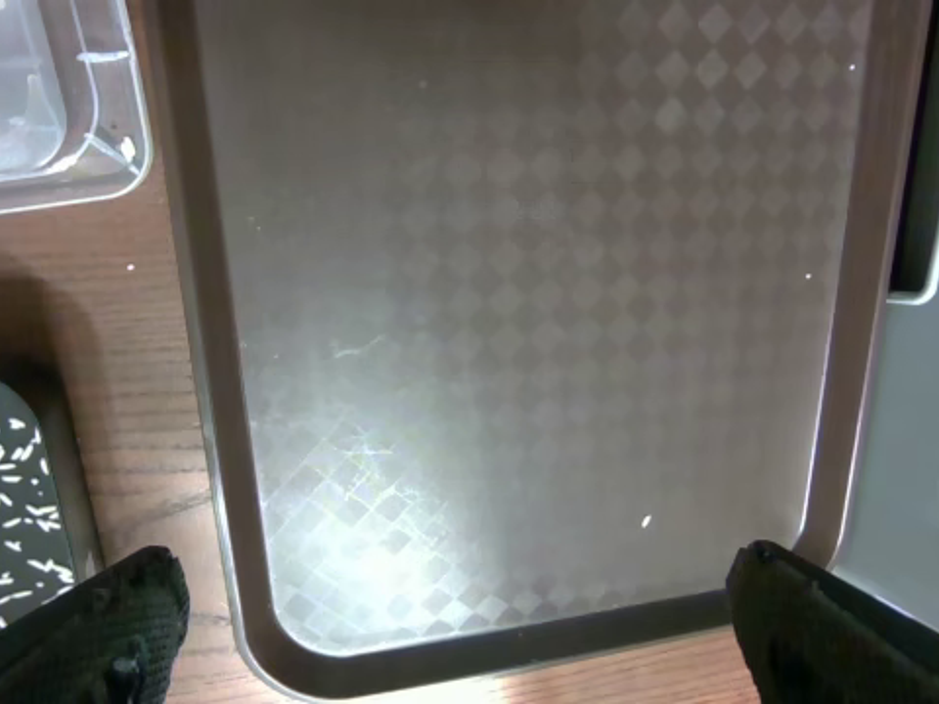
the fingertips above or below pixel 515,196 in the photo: below
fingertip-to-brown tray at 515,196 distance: 18.8 cm
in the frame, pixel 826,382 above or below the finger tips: above
